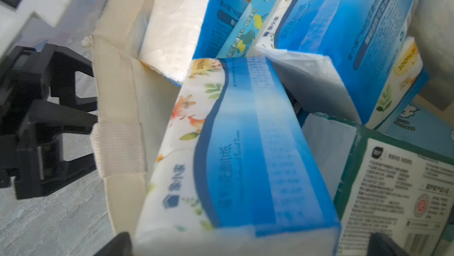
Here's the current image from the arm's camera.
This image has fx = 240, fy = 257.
The topmost pack at (235,155) is the target. How far do I shift sideways and vertically to align? Roughly is fine. Reply in plain English.
Answer: In the wrist camera view, aligning the jaws with the topmost pack at (235,155) takes a move of 1 cm left and 3 cm up.
